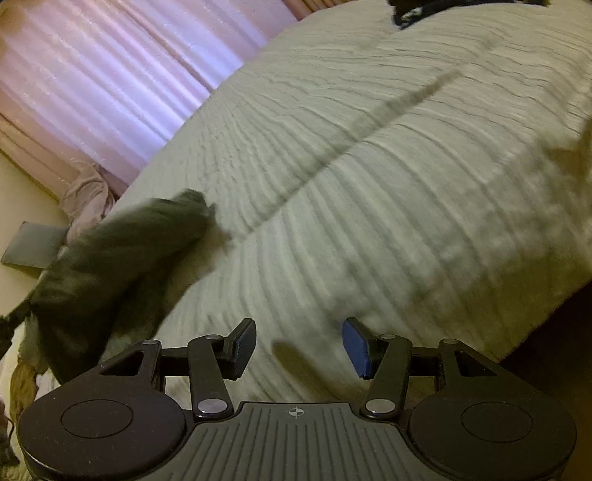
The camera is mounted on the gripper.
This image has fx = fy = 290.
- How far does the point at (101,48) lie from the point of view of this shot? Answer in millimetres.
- 1186 millimetres, roughly.
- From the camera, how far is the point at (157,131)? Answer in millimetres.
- 1687 millimetres, roughly.
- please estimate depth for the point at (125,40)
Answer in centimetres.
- About 122 centimetres.
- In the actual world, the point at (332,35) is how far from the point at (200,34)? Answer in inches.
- approx 50 inches
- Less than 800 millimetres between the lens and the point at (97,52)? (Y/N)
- N
